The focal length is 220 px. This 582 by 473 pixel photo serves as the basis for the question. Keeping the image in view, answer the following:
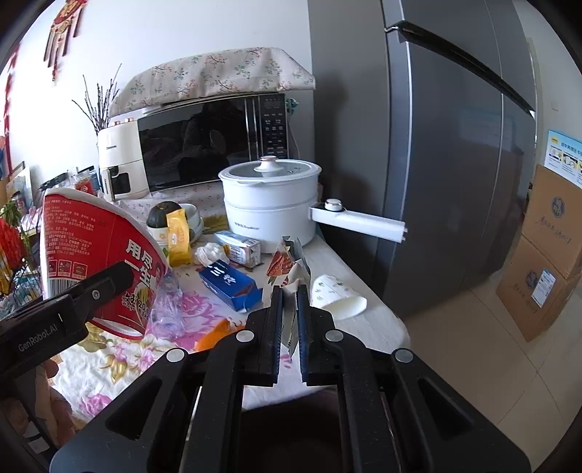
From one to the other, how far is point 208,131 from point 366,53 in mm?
474

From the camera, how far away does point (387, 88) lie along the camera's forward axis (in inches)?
14.37

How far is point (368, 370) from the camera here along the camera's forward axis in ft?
0.186

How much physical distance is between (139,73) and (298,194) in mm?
585

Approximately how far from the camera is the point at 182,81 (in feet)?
1.459

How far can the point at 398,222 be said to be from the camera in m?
0.404

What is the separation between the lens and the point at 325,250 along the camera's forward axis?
0.517 m

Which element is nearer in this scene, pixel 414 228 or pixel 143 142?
pixel 414 228

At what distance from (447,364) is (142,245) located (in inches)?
30.50

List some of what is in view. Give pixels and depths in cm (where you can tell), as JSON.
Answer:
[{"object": "white pot", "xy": [269, 207], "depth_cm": 43.8}, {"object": "tipped paper cup", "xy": [338, 297], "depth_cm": 32.4}, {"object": "blue carton", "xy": [229, 284], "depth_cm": 36.2}, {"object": "flowered tablecloth", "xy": [120, 364], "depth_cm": 23.6}, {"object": "clear plastic bag", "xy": [166, 302]}, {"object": "torn nut-snack wrapper", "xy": [291, 262]}]

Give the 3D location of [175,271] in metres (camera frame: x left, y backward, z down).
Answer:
(0.260, -0.453, 0.077)

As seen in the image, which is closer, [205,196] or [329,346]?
[329,346]

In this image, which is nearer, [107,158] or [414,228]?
[414,228]

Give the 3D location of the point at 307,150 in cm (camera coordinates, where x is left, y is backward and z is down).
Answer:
(-7.4, -93.5, -38.1)

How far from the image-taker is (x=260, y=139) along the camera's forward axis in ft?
1.942

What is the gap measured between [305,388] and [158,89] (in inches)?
28.79

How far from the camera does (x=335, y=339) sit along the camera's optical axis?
0.074 meters

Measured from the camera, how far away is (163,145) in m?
0.537
